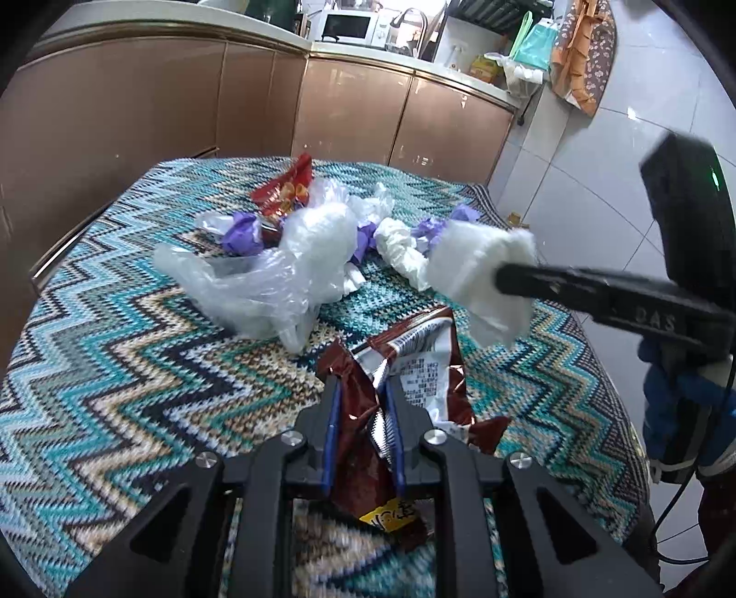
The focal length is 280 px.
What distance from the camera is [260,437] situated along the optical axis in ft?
0.416

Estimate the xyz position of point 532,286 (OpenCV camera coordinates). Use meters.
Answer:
(0.087, -0.012, 0.127)

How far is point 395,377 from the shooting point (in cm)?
11.7

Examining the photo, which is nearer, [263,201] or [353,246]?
[353,246]

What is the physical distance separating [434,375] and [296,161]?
198mm

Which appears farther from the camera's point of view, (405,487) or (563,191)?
(563,191)

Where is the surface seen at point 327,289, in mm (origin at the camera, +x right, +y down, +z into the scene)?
(-22, -12, 172)

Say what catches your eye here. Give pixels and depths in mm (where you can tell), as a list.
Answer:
- red snack packet (285, 189): 220 mm
- clear plastic bag (285, 272)
- brown snack wrapper (414, 368): 133 mm

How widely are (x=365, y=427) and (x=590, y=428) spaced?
0.685ft

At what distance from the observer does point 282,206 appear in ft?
0.738

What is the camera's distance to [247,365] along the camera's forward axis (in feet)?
0.509

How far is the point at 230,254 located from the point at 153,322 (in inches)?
3.35

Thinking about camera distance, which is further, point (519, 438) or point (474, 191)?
point (474, 191)

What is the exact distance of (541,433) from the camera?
15.9 cm

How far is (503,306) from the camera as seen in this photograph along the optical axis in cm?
15.0

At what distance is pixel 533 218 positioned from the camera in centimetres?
92.9

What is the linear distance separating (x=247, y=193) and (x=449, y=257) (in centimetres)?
26.7

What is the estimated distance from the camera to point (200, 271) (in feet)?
0.478
